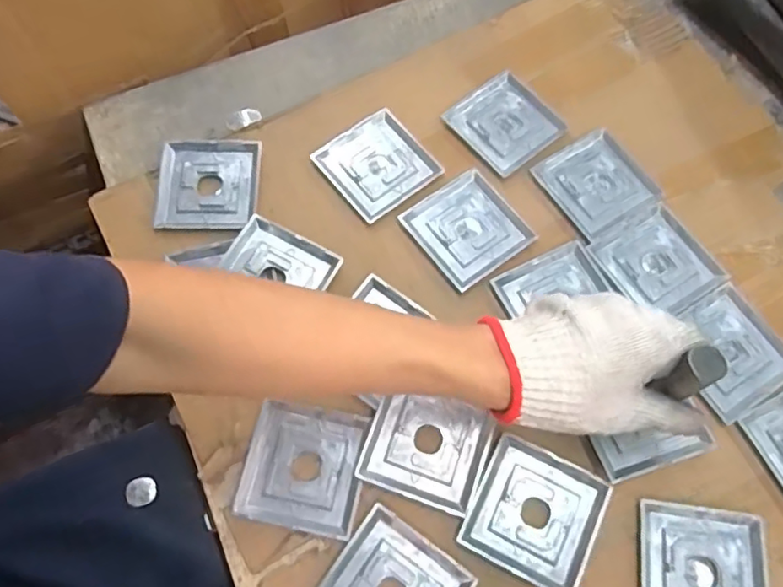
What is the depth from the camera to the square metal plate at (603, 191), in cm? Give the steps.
Edges: (567, 146), (629, 218)
Actual size across the line of sight ≈ 8.9 cm
Size in the image = √((629 - 567)² + (218 - 146)²) = 95 px
Focal length ≈ 600 px
Depth = focal length · actual size / size in the image = 600 · 8.9 / 95 = 56.2 cm
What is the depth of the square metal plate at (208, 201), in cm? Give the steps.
Edges: (157, 185), (258, 185)
Actual size across the line of sight ≈ 9.3 cm
Size in the image = 258 - 157 = 101 px
Depth = focal length · actual size / size in the image = 600 · 9.3 / 101 = 55.2 cm
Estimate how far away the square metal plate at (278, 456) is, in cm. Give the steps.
Edges: (316, 408), (289, 528)
Actual size across the line of sight ≈ 9.4 cm
Size in the image = √((316 - 289)² + (528 - 408)²) = 123 px
Depth = focal length · actual size / size in the image = 600 · 9.4 / 123 = 45.9 cm
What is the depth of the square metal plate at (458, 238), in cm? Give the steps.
Edges: (436, 190), (500, 266)
Actual size across the line of sight ≈ 8.9 cm
Size in the image = √((500 - 436)² + (266 - 190)²) = 99 px
Depth = focal length · actual size / size in the image = 600 · 8.9 / 99 = 53.9 cm
